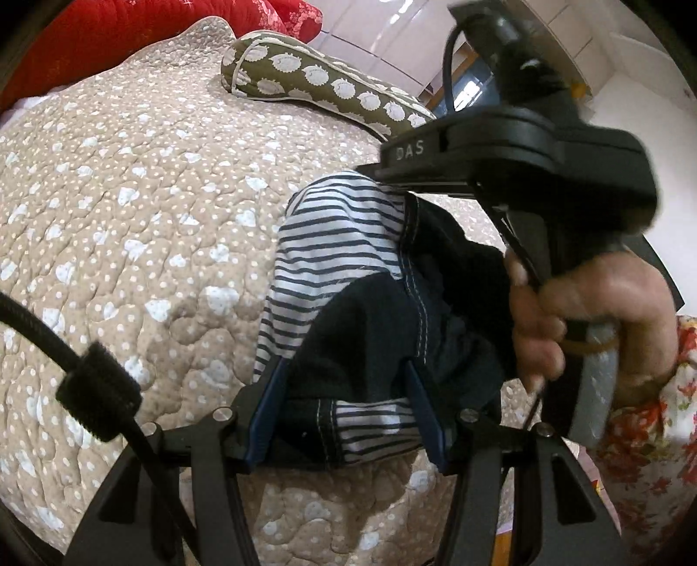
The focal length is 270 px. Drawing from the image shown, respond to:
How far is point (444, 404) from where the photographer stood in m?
0.080

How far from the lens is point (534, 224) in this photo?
8.5 centimetres

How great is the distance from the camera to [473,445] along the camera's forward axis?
60 millimetres

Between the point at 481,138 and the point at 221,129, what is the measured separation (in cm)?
25.4

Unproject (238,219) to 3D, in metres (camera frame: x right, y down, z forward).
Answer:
(-0.069, -0.047, 0.156)

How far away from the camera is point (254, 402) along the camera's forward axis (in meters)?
0.079

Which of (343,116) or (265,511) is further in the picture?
(343,116)

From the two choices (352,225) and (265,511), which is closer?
(265,511)

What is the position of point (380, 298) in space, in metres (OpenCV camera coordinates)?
(0.014, 0.002, 0.110)

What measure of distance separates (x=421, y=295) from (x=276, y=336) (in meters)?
0.071

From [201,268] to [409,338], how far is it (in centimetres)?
10.9

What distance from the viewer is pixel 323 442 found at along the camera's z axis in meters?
0.092

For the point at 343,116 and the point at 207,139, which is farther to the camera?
the point at 343,116

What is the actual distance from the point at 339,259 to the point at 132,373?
0.106m

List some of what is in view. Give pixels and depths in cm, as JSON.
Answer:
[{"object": "quilt", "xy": [131, 195], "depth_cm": 12.1}, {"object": "pants", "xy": [349, 278], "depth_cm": 11.4}]

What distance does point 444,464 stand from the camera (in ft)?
0.199

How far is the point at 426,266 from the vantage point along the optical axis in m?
0.138

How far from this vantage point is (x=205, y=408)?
9.3 cm
